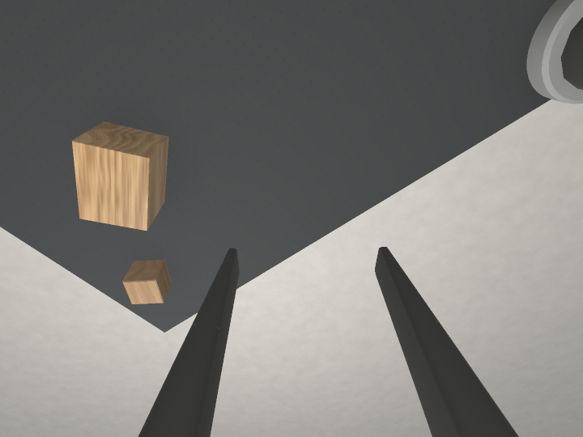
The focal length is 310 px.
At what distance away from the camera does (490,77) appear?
0.260 metres

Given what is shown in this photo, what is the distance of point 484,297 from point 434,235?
48.4 centimetres

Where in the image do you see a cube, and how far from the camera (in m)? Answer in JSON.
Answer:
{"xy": [147, 282], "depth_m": 0.317}

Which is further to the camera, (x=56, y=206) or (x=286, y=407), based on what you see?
(x=286, y=407)

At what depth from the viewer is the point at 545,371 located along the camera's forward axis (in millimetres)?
1775

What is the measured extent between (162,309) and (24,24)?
11.92 inches

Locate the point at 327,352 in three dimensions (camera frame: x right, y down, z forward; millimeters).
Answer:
(183, 681, 1581)

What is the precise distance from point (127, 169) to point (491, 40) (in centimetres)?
29.9

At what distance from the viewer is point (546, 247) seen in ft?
4.186

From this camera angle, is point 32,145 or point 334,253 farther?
point 334,253

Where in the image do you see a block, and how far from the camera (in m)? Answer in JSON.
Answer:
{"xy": [120, 175], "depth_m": 0.236}

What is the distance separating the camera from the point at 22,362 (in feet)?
4.942

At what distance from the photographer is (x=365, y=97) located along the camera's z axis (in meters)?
0.264

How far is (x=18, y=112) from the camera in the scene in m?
0.256

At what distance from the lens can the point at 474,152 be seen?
3.401ft

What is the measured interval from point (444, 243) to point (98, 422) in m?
2.153

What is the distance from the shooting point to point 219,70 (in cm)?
24.7

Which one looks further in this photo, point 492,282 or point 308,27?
point 492,282

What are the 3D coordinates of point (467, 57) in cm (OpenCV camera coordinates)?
(14.2, -13.0, 25.1)
